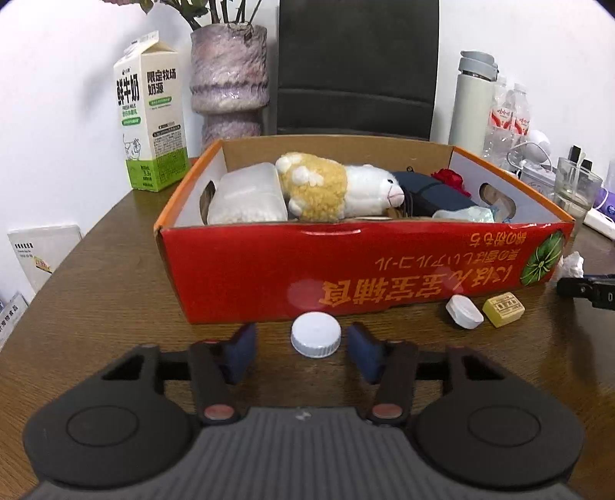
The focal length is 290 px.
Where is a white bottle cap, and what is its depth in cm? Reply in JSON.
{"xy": [317, 332], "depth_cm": 16.1}
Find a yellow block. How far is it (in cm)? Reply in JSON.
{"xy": [504, 308], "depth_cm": 17.2}
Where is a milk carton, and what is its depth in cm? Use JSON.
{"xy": [148, 82], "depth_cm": 27.9}
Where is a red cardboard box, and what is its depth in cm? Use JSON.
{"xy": [233, 273], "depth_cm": 15.0}
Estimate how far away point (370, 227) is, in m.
0.146
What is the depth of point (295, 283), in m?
0.160
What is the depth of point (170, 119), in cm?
33.8
